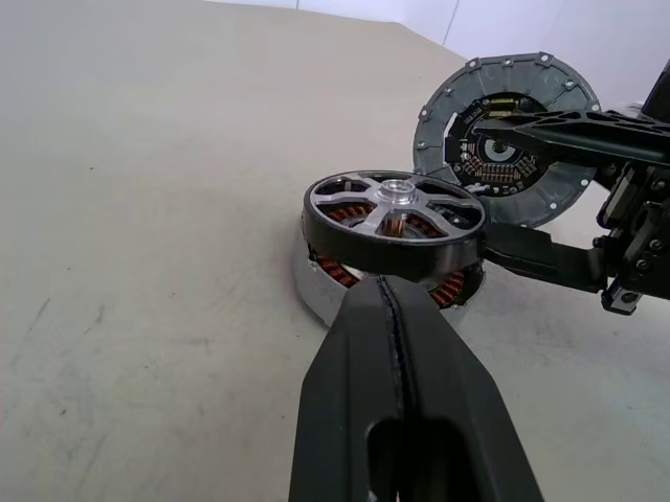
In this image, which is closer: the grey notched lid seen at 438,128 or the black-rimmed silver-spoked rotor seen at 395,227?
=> The black-rimmed silver-spoked rotor.
